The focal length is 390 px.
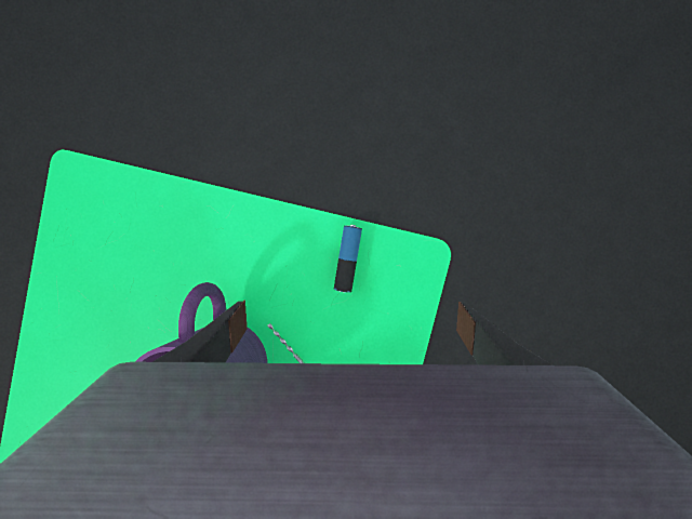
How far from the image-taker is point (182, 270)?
0.326 meters

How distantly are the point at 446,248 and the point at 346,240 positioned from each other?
0.076 metres

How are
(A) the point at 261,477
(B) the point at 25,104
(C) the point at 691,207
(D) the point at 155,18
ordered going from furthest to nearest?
(B) the point at 25,104 > (D) the point at 155,18 > (C) the point at 691,207 > (A) the point at 261,477

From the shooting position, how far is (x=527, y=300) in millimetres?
290

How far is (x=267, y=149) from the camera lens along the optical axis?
31.3 centimetres

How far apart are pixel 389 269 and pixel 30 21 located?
0.376 m

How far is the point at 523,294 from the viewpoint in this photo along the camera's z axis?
290 mm

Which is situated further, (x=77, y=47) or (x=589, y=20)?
(x=77, y=47)

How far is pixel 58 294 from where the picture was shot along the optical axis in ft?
1.129

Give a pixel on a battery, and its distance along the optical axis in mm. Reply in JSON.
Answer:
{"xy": [347, 258], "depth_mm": 292}

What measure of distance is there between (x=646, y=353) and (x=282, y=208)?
0.289 meters

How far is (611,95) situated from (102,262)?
42.0cm

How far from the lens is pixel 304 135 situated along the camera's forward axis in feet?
1.010

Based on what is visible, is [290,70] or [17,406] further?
[17,406]

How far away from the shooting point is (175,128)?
0.323m

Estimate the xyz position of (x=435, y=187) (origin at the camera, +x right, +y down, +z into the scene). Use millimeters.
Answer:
(68, -54, 295)

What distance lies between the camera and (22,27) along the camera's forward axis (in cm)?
33.9

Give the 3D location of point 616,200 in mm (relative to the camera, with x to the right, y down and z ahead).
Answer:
(193, -42, 278)
